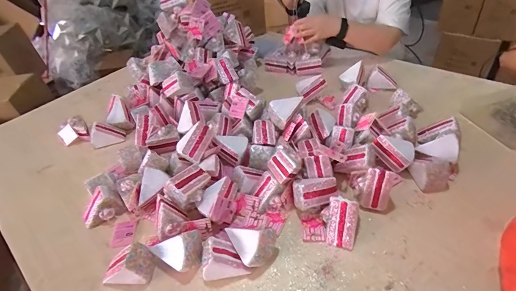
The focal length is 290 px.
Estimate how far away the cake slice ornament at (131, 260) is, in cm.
54.5
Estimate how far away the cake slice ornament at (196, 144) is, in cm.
70.8
